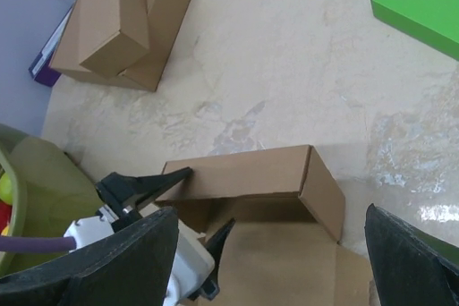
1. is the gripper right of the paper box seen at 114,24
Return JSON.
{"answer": true}
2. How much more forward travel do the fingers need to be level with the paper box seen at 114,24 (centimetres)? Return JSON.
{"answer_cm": 37.7}
